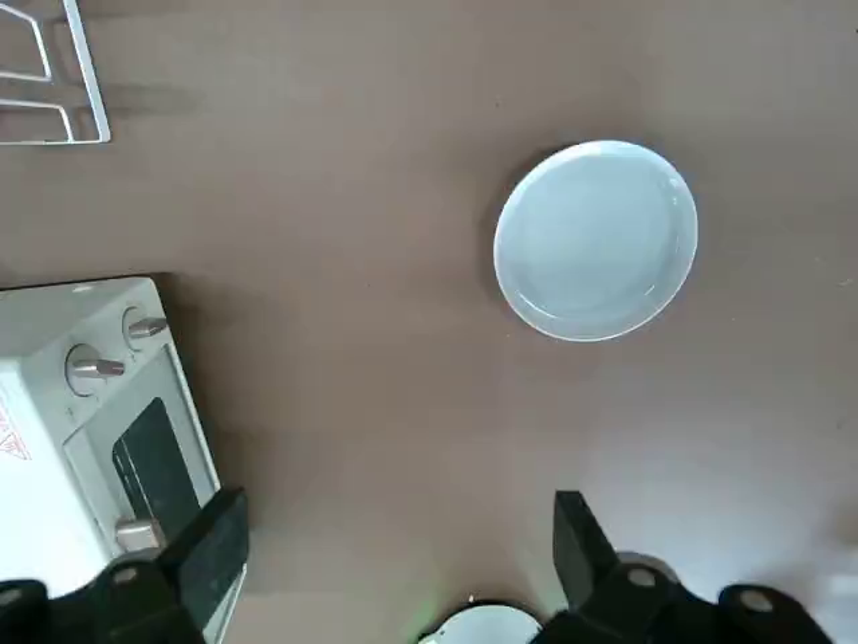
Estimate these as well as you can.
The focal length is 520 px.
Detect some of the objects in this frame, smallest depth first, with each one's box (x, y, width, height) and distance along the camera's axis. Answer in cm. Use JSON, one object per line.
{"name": "white toaster oven", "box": [0, 278, 220, 319], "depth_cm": 37.6}
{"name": "white wire rack", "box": [0, 0, 111, 145], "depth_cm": 43.3}
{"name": "white round object", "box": [493, 141, 204, 201], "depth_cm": 48.3}

